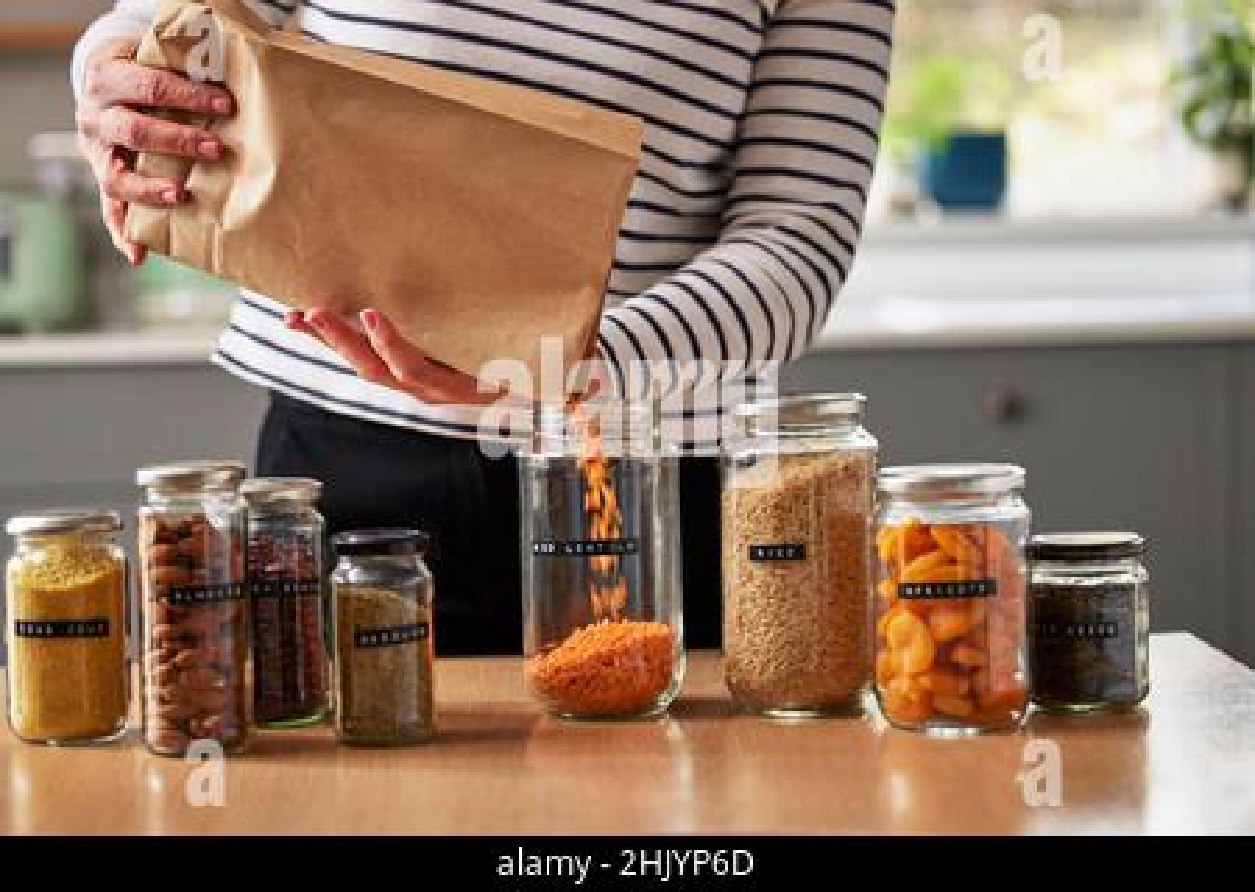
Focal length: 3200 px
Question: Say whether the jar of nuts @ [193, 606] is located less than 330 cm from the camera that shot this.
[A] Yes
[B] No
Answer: [A]

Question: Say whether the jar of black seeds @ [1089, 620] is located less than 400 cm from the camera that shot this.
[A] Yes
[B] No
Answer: [A]

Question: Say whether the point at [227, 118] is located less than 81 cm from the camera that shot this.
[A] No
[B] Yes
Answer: [A]

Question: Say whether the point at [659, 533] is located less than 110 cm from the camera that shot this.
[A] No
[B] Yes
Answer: [A]

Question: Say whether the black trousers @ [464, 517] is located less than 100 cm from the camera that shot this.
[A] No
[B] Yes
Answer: [A]

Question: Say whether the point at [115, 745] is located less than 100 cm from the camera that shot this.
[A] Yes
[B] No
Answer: [B]

